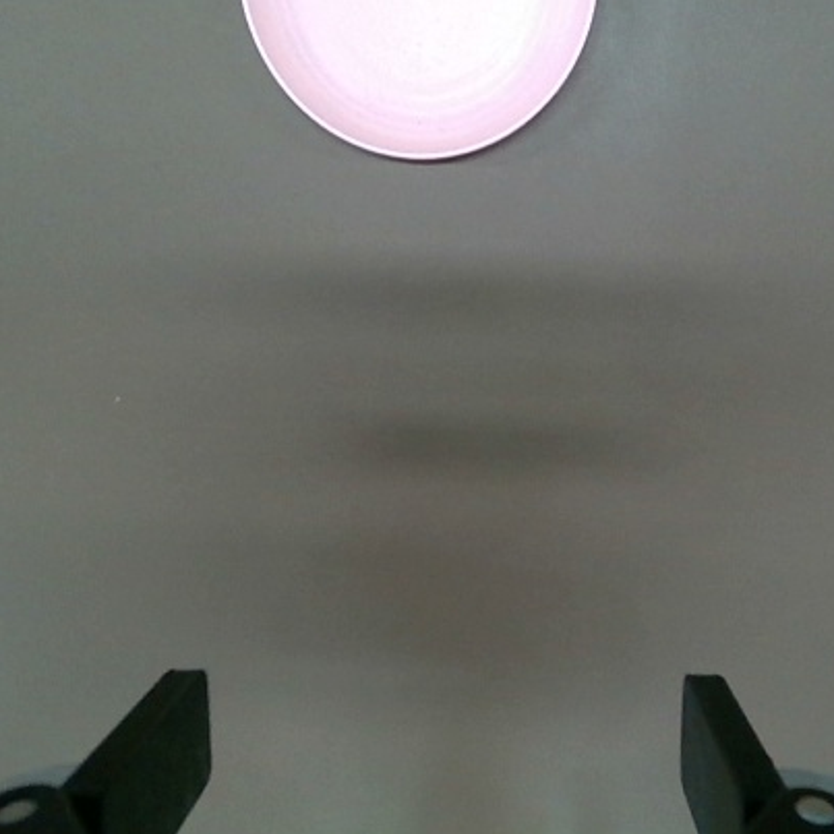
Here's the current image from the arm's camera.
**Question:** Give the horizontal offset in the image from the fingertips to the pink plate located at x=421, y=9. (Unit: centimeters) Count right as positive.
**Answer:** -3.5

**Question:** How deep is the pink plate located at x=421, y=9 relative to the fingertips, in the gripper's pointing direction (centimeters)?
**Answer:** 31.8

